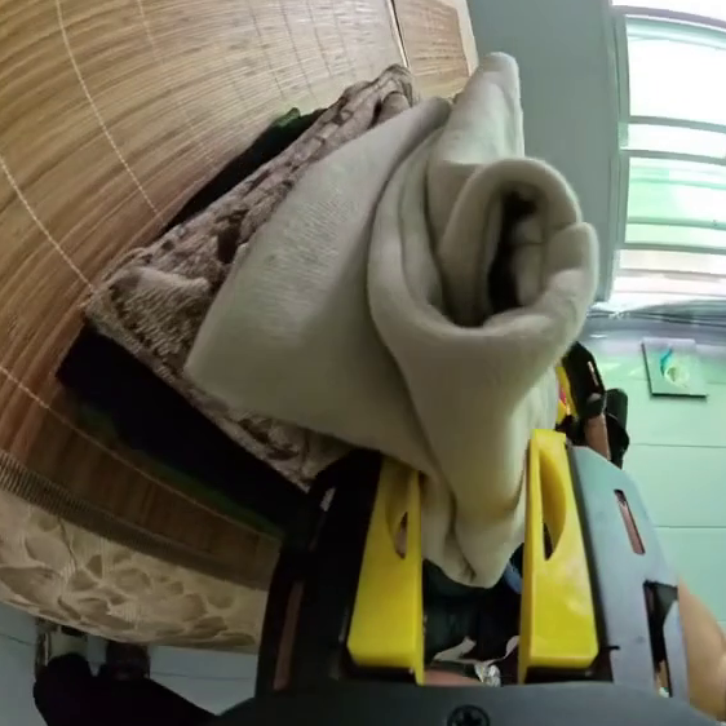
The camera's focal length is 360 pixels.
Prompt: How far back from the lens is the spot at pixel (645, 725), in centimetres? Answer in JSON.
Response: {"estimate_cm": 2.4}

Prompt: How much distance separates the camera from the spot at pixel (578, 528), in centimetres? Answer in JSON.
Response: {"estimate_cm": 6.8}

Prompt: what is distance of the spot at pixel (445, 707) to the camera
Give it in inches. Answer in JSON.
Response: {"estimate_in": 1.5}

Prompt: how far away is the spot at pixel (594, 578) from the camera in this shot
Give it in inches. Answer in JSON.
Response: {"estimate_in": 2.2}

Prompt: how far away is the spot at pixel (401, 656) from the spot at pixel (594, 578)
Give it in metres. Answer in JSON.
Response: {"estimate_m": 0.044}

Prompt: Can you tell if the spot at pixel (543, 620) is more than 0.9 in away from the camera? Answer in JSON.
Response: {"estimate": true}

